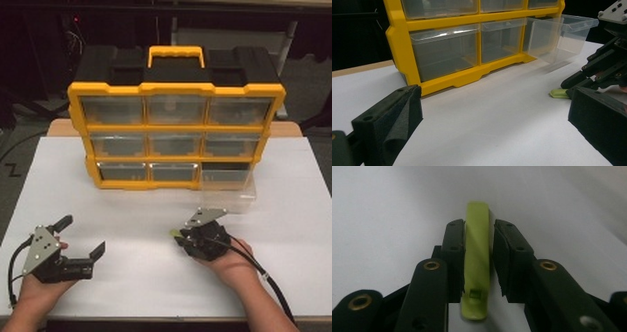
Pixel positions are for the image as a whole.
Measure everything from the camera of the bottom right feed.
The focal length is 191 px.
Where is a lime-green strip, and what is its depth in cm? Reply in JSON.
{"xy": [476, 258], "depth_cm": 8.9}
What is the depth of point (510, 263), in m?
0.075
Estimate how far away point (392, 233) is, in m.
0.115
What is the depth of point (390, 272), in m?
0.104
